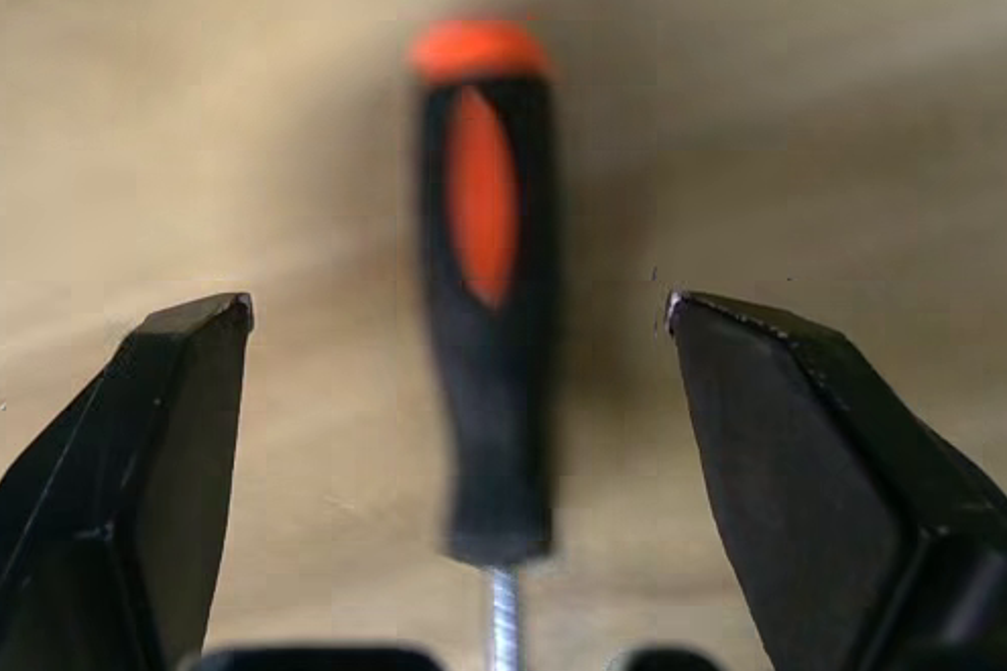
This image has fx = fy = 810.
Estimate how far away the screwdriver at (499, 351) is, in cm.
12.8
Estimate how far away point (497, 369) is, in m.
0.127
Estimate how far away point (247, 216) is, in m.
0.152
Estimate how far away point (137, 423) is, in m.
0.071
